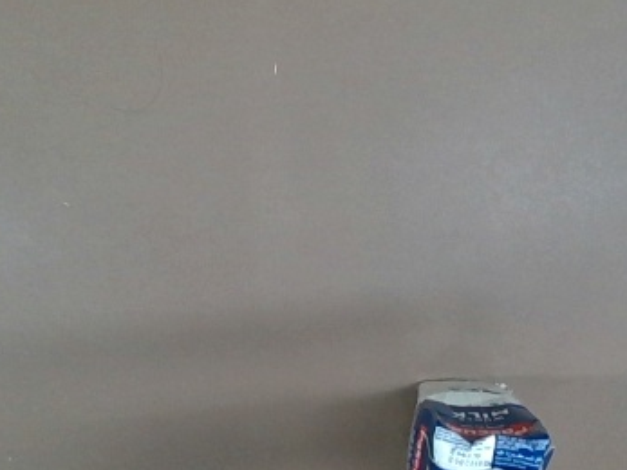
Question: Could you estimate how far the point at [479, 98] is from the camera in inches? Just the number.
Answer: 21.6

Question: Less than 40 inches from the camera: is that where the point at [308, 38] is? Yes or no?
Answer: Yes

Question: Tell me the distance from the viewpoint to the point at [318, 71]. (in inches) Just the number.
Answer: 22.5

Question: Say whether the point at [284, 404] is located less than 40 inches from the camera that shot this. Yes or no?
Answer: Yes

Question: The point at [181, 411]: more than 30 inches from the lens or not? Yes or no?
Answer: No

